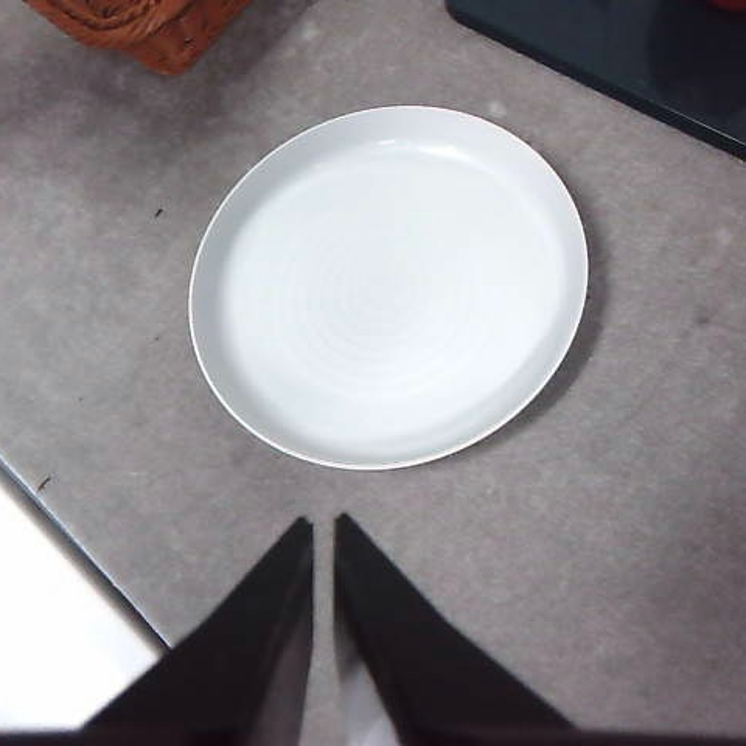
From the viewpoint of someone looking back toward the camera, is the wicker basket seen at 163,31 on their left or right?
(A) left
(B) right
B
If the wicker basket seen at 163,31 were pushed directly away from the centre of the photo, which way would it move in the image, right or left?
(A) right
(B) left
B
